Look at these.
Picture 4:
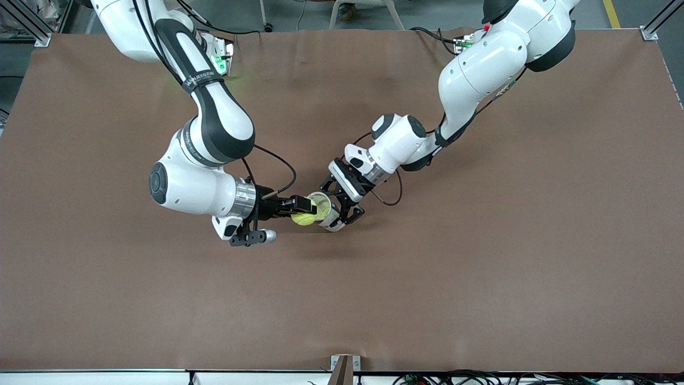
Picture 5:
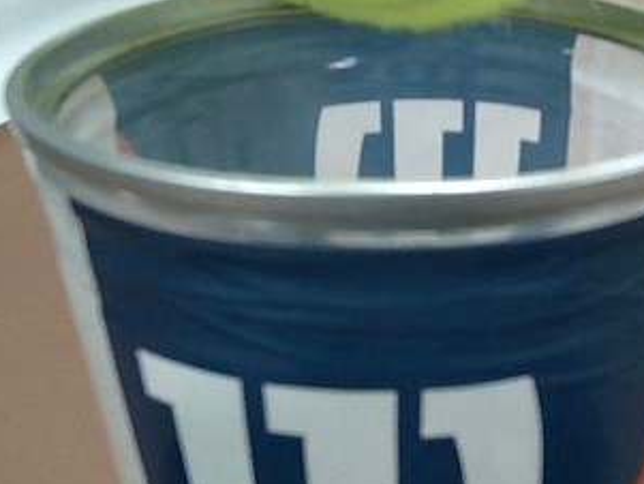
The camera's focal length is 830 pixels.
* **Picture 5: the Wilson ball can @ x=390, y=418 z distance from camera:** 9 cm
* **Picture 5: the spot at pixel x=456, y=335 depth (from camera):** 9 cm
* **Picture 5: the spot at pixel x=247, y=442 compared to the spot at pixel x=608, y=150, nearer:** the spot at pixel x=247, y=442
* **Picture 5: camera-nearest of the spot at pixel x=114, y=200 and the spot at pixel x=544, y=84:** the spot at pixel x=114, y=200
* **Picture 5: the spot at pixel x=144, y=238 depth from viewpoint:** 9 cm
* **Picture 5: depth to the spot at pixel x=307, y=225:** 8 cm
